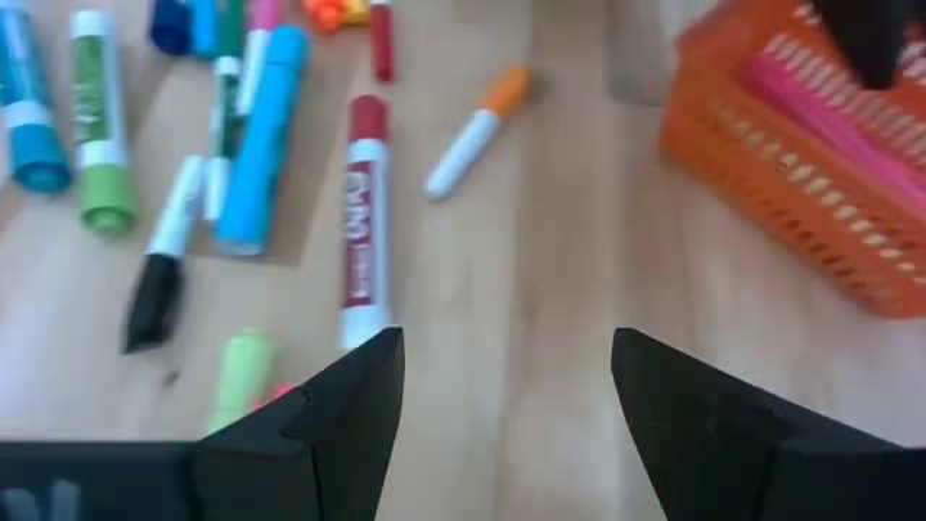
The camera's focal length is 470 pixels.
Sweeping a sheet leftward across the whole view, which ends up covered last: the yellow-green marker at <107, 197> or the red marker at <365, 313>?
the yellow-green marker
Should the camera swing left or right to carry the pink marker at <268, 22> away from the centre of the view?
right
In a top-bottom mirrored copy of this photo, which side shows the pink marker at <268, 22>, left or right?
left
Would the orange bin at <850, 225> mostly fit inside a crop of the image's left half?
no
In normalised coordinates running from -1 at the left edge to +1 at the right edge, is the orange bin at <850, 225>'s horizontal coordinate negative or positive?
positive
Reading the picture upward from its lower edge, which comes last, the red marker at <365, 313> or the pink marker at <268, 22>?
the pink marker
